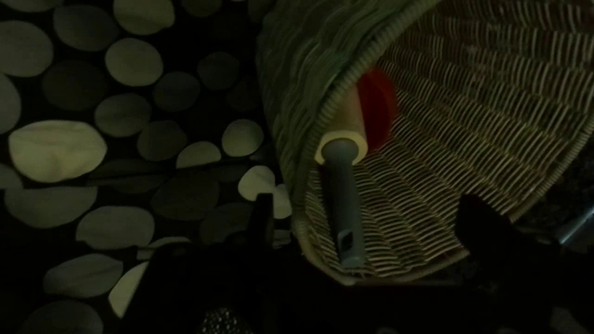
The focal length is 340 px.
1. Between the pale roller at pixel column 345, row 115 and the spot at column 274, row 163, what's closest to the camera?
The pale roller at pixel column 345, row 115, it seems.
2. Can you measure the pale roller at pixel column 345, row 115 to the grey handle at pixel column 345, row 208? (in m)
The distance is about 0.096 m.
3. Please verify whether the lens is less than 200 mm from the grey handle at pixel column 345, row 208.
No
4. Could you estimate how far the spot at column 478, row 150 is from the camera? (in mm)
The depth is 393 mm.
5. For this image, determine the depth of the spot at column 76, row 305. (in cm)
43.9 cm from the camera.
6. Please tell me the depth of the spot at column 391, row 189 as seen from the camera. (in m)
Estimated at 0.414 m.
